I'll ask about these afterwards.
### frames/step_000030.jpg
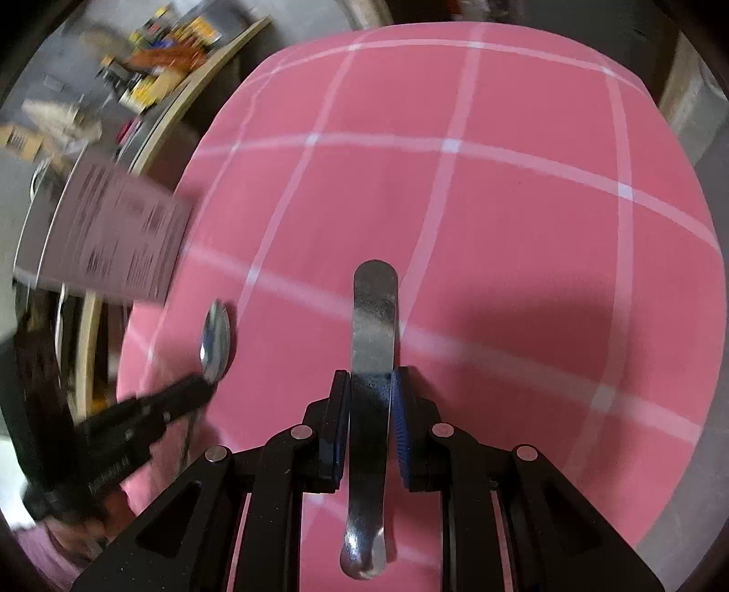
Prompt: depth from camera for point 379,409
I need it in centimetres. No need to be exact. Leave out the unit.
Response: 11

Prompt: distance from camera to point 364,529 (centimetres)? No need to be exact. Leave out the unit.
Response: 10

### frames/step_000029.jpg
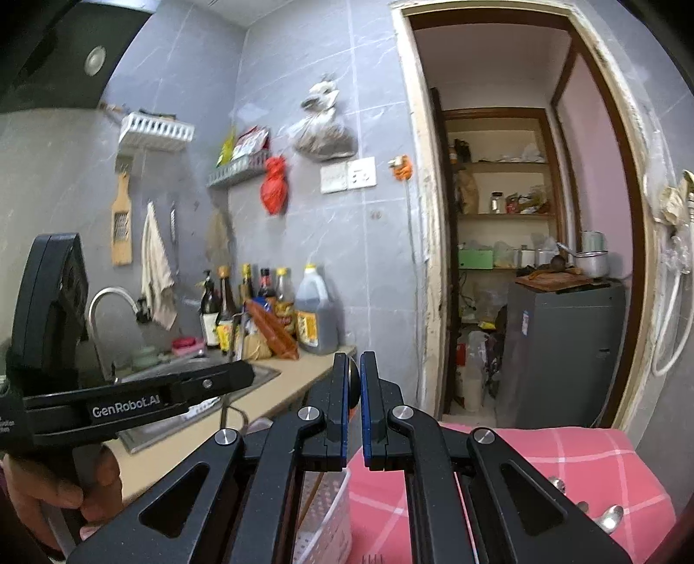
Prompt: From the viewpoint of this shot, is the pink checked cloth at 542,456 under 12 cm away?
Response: No.

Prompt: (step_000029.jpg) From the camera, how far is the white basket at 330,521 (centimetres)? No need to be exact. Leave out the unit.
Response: 12

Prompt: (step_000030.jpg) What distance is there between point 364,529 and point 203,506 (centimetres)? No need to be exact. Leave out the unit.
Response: 9

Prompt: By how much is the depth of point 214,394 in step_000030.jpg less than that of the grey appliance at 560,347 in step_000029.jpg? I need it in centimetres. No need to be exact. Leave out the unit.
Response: 65

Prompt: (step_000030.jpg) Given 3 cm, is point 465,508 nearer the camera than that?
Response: No.

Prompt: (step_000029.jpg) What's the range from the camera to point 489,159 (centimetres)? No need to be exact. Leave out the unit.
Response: 162

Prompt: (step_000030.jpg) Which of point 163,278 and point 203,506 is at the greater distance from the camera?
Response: point 163,278

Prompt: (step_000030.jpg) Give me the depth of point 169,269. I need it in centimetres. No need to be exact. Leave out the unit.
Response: 20

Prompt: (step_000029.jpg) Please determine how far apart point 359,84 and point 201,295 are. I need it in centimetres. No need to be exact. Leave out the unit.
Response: 91

